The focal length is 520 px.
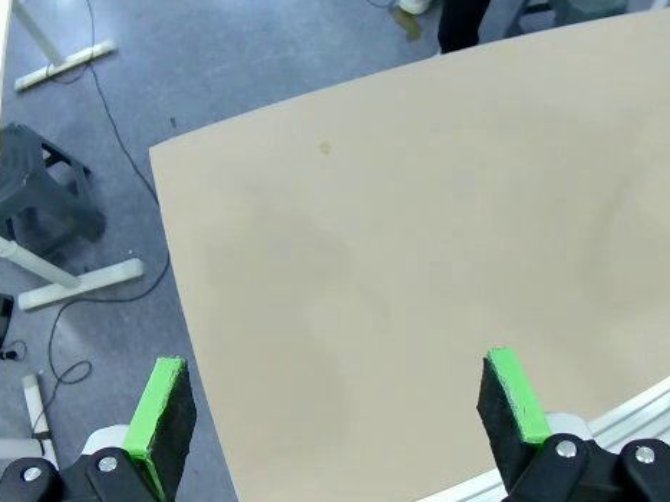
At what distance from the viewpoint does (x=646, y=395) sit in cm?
74.4

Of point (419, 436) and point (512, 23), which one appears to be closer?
point (419, 436)

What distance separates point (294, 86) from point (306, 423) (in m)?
1.46

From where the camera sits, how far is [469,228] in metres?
0.71

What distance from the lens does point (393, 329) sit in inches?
26.39

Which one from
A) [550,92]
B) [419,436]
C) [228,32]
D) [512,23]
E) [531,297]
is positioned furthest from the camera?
[228,32]

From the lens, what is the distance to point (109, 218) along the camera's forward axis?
5.649ft

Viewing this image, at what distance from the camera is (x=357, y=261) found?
700 mm

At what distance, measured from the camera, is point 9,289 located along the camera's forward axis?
165.8 cm

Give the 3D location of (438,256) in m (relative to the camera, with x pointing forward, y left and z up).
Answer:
(0.697, -0.140, -0.007)

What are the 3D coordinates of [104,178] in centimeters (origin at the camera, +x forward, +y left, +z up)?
(177.1, 84.8, 25.8)

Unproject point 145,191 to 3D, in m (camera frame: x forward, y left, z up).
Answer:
(1.746, 0.668, 0.205)

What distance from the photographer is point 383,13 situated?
1.93m

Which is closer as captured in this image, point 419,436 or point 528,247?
point 419,436

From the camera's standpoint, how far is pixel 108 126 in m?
1.84

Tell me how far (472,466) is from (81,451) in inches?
54.10

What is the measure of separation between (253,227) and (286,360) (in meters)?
0.19

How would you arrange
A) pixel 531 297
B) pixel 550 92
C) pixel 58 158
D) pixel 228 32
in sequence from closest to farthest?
pixel 531 297 → pixel 550 92 → pixel 58 158 → pixel 228 32

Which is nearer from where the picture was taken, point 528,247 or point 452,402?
point 452,402

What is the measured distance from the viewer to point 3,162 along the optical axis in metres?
1.34

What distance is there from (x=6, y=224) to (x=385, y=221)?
4.441 ft

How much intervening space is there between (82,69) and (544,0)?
195.6cm

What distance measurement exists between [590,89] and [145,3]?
6.498ft
